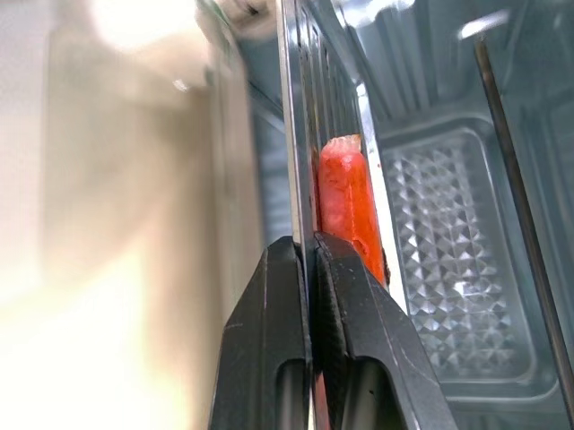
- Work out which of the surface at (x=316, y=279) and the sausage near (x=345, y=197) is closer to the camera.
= surface at (x=316, y=279)
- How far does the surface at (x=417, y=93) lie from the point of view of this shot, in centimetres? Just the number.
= 26.3
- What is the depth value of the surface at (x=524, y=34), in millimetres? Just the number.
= 204
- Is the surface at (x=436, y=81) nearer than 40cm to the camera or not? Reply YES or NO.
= YES
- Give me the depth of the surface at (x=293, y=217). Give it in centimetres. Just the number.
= 8.9
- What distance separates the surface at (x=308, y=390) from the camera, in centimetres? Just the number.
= 6.0
